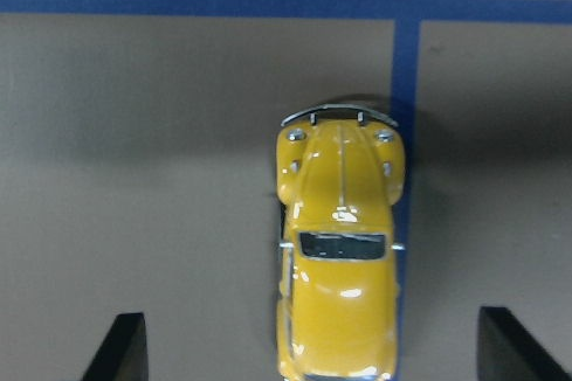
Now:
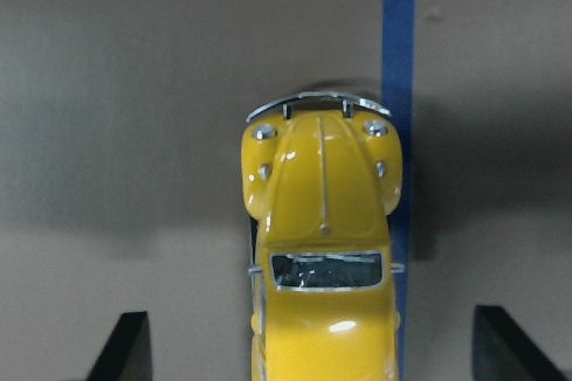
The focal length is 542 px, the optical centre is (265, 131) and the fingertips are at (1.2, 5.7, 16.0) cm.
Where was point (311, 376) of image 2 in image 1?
[328, 333]
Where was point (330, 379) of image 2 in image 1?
[342, 335]
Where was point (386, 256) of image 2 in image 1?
[389, 237]
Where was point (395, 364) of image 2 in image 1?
[395, 328]
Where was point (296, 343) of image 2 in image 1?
[317, 304]
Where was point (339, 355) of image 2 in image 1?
[350, 316]
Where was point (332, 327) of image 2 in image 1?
[345, 292]
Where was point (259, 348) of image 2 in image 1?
[286, 308]
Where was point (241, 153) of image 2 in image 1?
[276, 151]
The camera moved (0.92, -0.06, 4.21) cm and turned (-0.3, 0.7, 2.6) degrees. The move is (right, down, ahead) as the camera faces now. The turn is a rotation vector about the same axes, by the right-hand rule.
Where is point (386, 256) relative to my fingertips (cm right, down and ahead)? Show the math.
Same point in image 1: (389, 237)
Lens distortion: small
Without the rotation = (389, 237) rotated by (0.3, -0.7, -2.6) degrees = (387, 228)
Disparity in y = 228 - 256 = -28 px
Pixels from centre = 228 - 131 = 97 px
Depth = (focal length · move down - pixels from centre · move ahead) / disparity = (542 · (-0.06) - 97 · 4.21) / (-28) = (-32.52 - 408.37) / (-28) = -440.89 / (-28) = 15.7 cm
Right of the camera = (x - centre x) · depth / focal length = (386 - 265) · 15.7 / 542 = 3.5 cm
Down from the camera = (y - centre y) · depth / focal length = (256 - 131) · 15.7 / 542 = 3.6 cm
From the fingertips = (right, down, depth) - fingertips = (3.5, 3.6, 15.7) - (1.2, 5.7, 16.0) = (2.3, -2.1, -0.3) cm
If I closed now, would that point be between the fingertips? no
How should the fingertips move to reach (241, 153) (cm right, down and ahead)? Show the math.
Same point in image 1: (276, 151)
Lens distortion: small
Without the rotation = (276, 151) rotated by (0.3, -0.7, -2.6) degrees = (270, 148)
Disparity in x = 270 - 241 = 29 px
Pixels from centre = 270 - 265 = 5 px
Depth = (focal length · move right - pixels from centre · move ahead) / disparity = (542 · 0.92 - 5 · 4.21) / 29 = (498.64 - 21.05) / 29 = 477.59 / 29 = 16.5 cm
Right of the camera = (x - centre x) · depth / focal length = (241 - 265) · 16.5 / 542 = -0.7 cm
Down from the camera = (y - centre y) · depth / focal length = (153 - 131) · 16.5 / 542 = 0.7 cm
From the fingertips = (right, down, depth) - fingertips = (-0.7, 0.7, 16.5) - (1.2, 5.7, 16.0) = (-1.9, -5.0, 0.5) cm
If I closed now, would that point be between the fingertips? no
